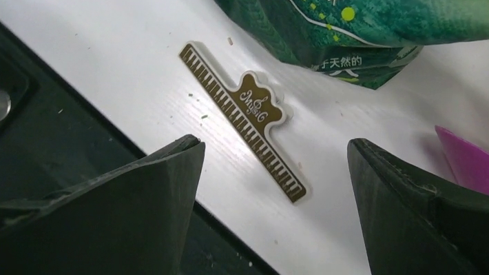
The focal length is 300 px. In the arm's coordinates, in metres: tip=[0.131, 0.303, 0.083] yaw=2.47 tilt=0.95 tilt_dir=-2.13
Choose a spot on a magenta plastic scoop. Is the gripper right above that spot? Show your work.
Magenta plastic scoop: at (483, 174)
Spot straight below the gripper: (292, 139)
Error right in the image ~ 0.111 m
Error up in the image ~ -0.017 m
Image right, in the arm's axes = (cos(yaw), sin(yaw)) = (cos(2.47), sin(2.47)) = (-0.783, 0.622)
Image up, in the arm's axes = (-sin(yaw), cos(yaw)) = (-0.622, -0.783)
Move = error right * image right + error up * image up = 0.111 * (-0.783, 0.622) + (-0.017) * (-0.622, -0.783) = (-0.076, 0.082) m
Target = tip + move = (0.131, 0.303) + (-0.076, 0.082) = (0.055, 0.385) m
Distance to move = sqrt((-0.076)**2 + 0.082**2) = 0.112 m
Lined up (within 0.02 m)? 0.112 >= 0.02, so no
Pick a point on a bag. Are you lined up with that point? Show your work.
Bag: at (341, 5)
Spot straight below the gripper: (292, 139)
Error right in the image ~ 0.031 m
Error up in the image ~ 0.053 m
Image right, in the arm's axes = (cos(yaw), sin(yaw)) = (cos(2.47), sin(2.47)) = (-0.783, 0.622)
Image up, in the arm's axes = (-sin(yaw), cos(yaw)) = (-0.622, -0.783)
Move = error right * image right + error up * image up = 0.031 * (-0.783, 0.622) + 0.053 * (-0.622, -0.783) = (-0.057, -0.022) m
Target = tip + move = (0.131, 0.303) + (-0.057, -0.022) = (0.074, 0.281) m
Distance to move = sqrt((-0.057)**2 + (-0.022)**2) = 0.061 m
Lined up (within 0.02 m)? 0.061 >= 0.02, so no
